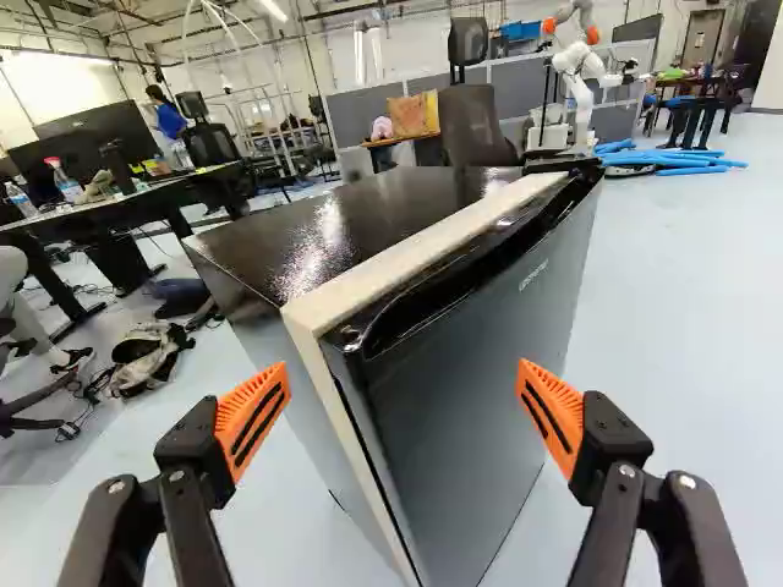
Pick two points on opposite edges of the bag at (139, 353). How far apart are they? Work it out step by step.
Actual size ≈ 28.5 cm
Opposite edges: (123, 339), (168, 379)
Size in pixels = √((168 - 123)² + (379 - 339)²) = 60 px
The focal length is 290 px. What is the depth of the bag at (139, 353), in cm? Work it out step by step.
Depth = focal length · actual size / size in pixels = 290 · 28.5 / 60 = 137.8 cm
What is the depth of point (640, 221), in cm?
209.0
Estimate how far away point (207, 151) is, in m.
2.035
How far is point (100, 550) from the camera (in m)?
0.079
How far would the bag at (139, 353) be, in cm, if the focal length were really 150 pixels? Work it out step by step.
Depth = focal length · actual size / size in pixels = 150 · 28.5 / 60 = 71.2 cm
